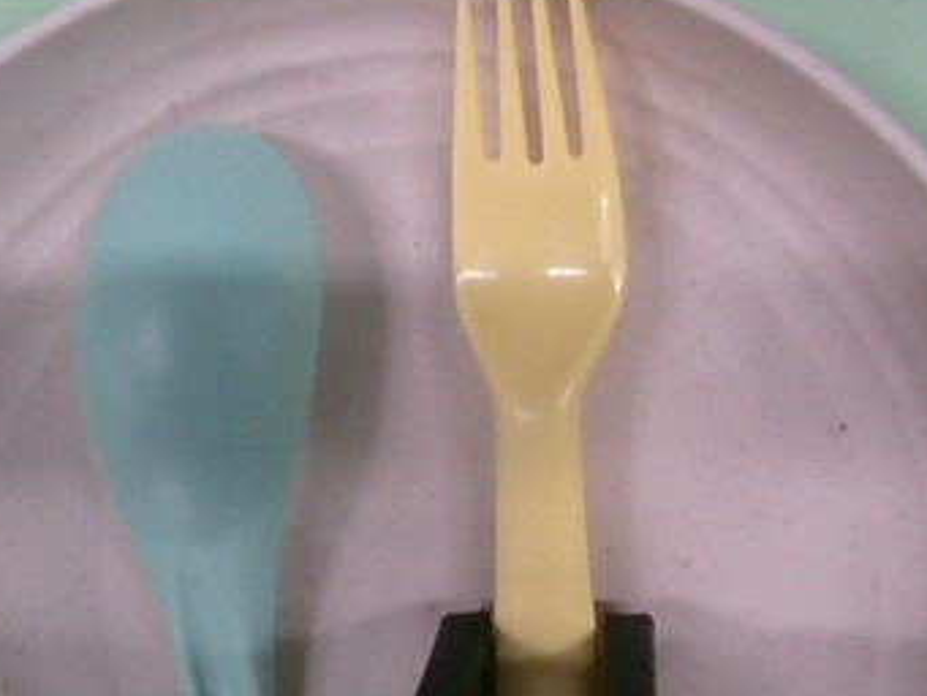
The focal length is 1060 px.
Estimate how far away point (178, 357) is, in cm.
14.3
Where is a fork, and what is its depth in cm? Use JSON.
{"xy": [539, 232], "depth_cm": 15.0}
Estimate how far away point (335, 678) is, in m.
0.162
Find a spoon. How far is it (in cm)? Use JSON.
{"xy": [202, 292], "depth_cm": 14.3}
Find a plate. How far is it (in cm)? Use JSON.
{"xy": [846, 488], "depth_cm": 16.3}
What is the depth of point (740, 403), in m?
0.161
